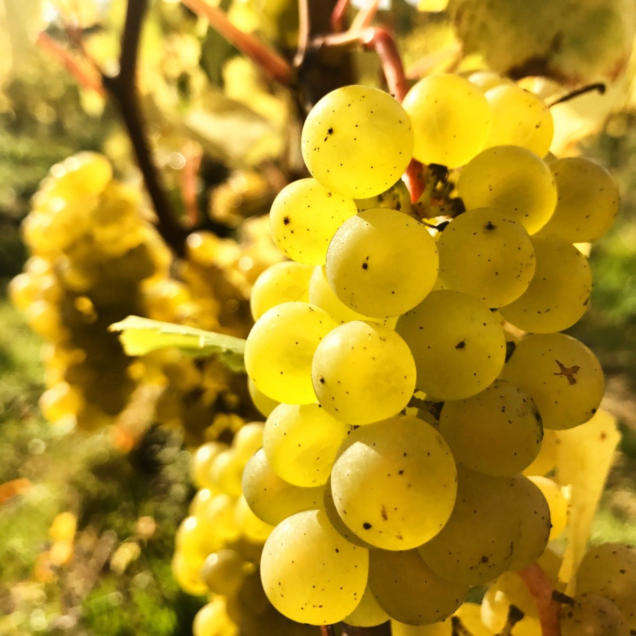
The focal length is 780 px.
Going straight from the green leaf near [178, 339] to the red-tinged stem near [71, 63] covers 11.3 cm.
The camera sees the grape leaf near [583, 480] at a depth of 11.9 cm.
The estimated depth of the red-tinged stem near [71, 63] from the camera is 20.5 cm.
